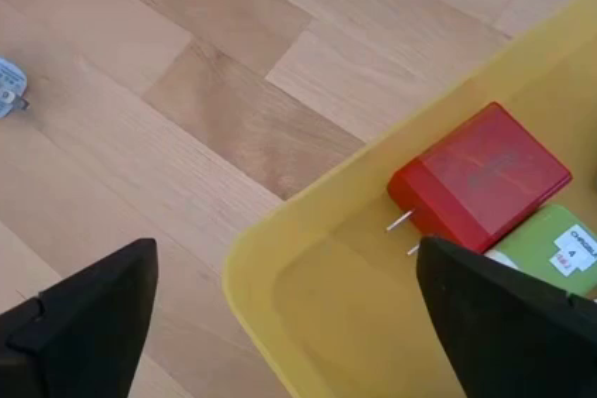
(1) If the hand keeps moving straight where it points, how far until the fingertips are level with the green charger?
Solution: 0.054 m.
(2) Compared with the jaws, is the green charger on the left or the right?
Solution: Right.
